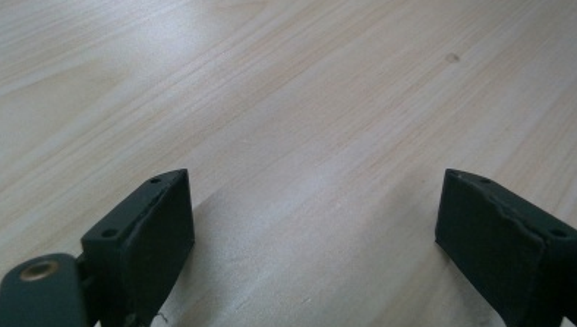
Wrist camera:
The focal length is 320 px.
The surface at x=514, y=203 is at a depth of 70 mm.
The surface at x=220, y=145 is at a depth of 122 mm.
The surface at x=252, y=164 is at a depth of 118 mm.
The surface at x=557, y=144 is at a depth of 123 mm.
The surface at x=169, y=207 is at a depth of 77 mm.
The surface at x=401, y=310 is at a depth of 95 mm.
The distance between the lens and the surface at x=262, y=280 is 98 mm.
